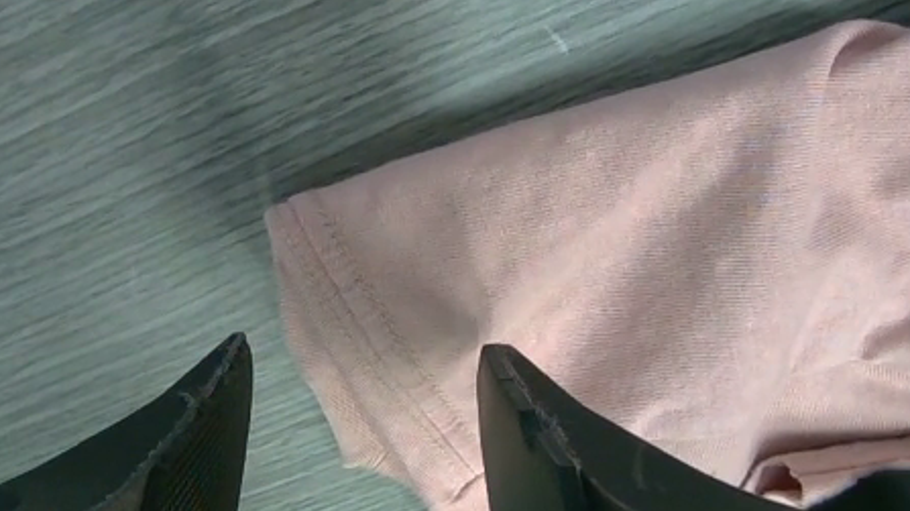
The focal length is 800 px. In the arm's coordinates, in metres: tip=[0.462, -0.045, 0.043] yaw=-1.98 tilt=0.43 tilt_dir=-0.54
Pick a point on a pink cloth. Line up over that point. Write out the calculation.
Pink cloth: at (764, 255)
Where the gripper would land: (368, 331)
Offset right in the picture ≈ 0.073 m
Offset up in the picture ≈ 0.018 m
Picture right, in the arm's axes = (cos(yaw), sin(yaw)) = (cos(-1.98), sin(-1.98)) = (-0.398, -0.917)
Picture up, in the arm's axes = (-sin(yaw), cos(yaw)) = (0.917, -0.398)
Move = offset right × picture right + offset up × picture up = 0.073 × (-0.398, -0.917) + 0.018 × (0.917, -0.398) = (-0.013, -0.074) m
Goal = tip + move = (0.462, -0.045) + (-0.013, -0.074) = (0.449, -0.119) m
Length of the move = √((-0.013)² + (-0.074)²) = 0.075 m
Lined up to begin with (within 0.02 m)? 0.075 ≥ 0.02, so no
